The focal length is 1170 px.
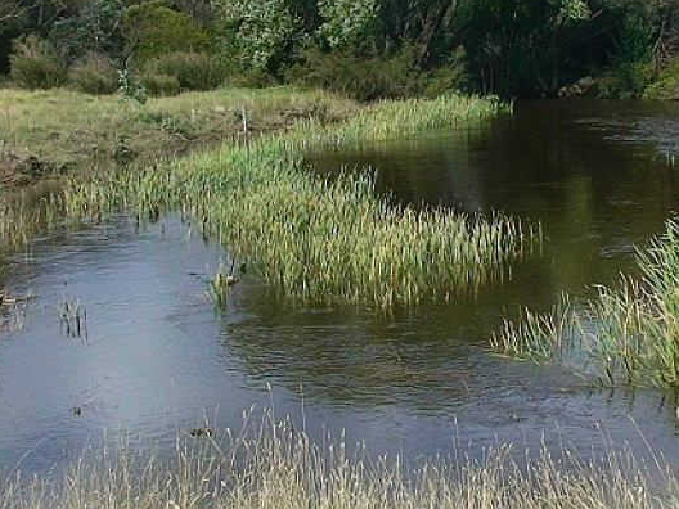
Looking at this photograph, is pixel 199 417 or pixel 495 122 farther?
pixel 495 122

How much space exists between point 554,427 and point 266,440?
2.03 m

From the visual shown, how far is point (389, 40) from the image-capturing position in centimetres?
3551

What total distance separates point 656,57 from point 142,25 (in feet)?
64.9

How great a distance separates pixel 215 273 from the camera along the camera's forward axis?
1276cm

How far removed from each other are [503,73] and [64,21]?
16780 mm

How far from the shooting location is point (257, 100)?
2977 centimetres

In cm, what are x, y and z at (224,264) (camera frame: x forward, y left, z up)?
(1320, 127, -11)

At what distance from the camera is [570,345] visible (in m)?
9.60

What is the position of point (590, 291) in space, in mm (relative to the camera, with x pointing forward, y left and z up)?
(11231, -2429, -356)

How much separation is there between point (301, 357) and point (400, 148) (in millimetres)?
15346

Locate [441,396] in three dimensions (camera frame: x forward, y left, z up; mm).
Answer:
(8633, -753, -1044)

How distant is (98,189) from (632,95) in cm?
2610

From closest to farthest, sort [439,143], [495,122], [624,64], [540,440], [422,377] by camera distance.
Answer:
1. [540,440]
2. [422,377]
3. [439,143]
4. [495,122]
5. [624,64]

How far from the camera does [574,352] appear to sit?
30.8 ft

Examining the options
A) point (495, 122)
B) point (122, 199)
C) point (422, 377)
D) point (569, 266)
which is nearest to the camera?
point (422, 377)

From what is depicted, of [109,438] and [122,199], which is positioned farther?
[122,199]

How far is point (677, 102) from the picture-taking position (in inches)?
1426

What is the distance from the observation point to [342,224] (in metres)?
13.0

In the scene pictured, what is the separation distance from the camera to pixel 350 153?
23377 millimetres

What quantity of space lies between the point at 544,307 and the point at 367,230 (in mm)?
2597

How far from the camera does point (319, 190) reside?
1526cm

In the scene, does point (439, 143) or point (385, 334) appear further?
point (439, 143)
